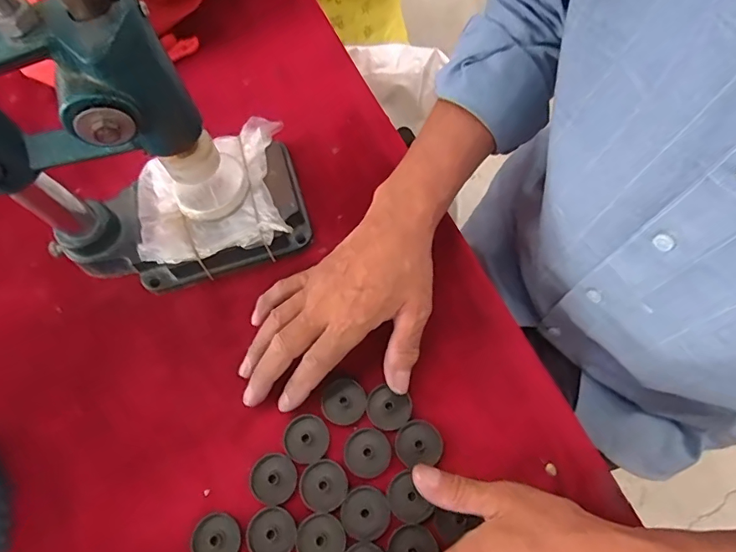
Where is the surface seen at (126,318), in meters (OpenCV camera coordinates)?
(-0.199, 0.035, 0.390)

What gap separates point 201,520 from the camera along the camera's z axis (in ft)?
1.077

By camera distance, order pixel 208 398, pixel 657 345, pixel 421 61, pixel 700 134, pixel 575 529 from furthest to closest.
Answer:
pixel 421 61
pixel 208 398
pixel 657 345
pixel 575 529
pixel 700 134

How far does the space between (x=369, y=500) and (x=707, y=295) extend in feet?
0.809

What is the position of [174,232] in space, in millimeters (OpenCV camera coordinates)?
(-152, -35, 373)

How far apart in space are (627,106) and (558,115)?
0.055m

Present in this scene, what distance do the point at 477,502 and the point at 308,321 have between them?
0.531 feet

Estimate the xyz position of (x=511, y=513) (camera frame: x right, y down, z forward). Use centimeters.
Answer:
(8.8, 14.5, 29.0)

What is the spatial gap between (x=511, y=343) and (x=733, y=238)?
170 millimetres

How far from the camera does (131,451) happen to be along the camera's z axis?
1.135 ft

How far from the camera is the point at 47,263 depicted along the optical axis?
0.413 meters

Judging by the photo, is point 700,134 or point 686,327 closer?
point 700,134

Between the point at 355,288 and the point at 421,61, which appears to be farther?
the point at 421,61

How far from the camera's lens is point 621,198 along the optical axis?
0.285m

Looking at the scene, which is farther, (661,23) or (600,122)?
(600,122)

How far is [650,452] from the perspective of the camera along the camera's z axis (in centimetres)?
42.9

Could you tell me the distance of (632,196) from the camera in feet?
0.909

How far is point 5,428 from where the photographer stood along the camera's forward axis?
1.141 ft

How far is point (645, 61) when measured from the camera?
249 mm

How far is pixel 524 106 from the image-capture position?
0.387 metres

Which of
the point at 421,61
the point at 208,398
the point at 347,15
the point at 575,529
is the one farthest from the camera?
the point at 347,15

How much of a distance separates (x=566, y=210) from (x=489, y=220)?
0.635ft

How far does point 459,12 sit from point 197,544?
62.72 inches
